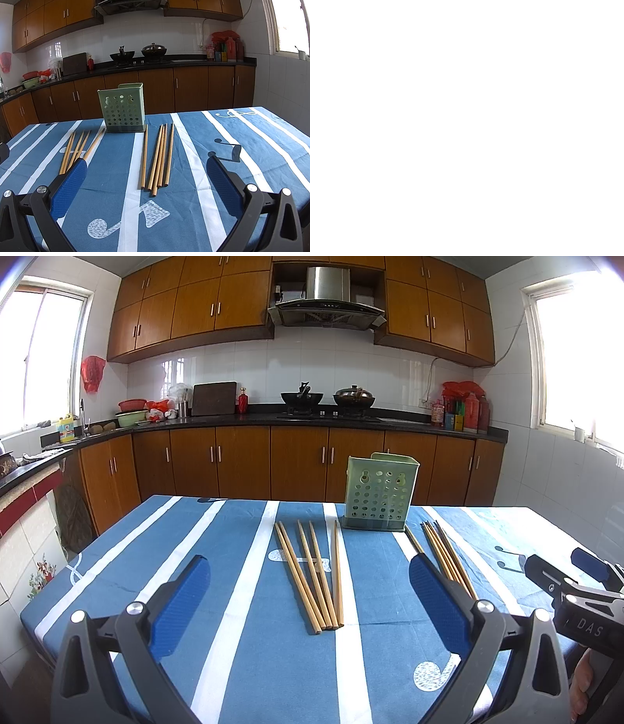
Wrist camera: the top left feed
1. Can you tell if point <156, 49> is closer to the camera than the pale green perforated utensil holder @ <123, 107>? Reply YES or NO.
NO
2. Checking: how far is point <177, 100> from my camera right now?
1575 mm
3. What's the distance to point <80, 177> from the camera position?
97 mm
